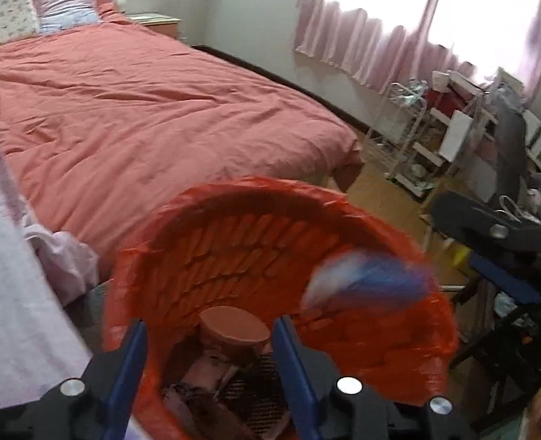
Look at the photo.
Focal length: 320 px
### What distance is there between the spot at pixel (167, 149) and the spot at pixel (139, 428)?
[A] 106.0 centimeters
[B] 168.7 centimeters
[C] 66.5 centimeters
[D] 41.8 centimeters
C

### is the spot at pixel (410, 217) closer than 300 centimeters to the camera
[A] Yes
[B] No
A

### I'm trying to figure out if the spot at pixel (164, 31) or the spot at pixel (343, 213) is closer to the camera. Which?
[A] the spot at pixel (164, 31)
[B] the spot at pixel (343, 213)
B

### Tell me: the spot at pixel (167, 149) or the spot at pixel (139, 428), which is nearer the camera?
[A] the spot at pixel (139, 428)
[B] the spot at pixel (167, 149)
A

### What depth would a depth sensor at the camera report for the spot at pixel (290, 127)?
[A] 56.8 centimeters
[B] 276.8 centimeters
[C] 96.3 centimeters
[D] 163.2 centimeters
C

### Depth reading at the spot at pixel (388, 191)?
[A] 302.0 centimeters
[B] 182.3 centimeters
B

